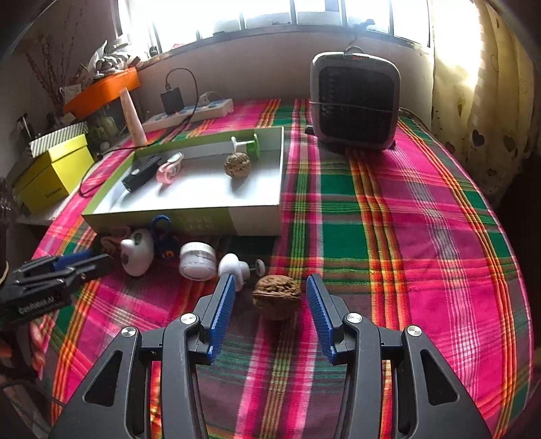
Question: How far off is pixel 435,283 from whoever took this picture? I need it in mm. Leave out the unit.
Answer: 121

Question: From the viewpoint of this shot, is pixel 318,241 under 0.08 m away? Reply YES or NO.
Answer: NO.

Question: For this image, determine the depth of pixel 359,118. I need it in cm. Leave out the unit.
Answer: 21.4

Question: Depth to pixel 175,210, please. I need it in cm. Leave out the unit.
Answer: 15.6

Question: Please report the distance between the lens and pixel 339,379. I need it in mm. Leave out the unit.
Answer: 94

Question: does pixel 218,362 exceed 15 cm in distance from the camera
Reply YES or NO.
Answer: NO.

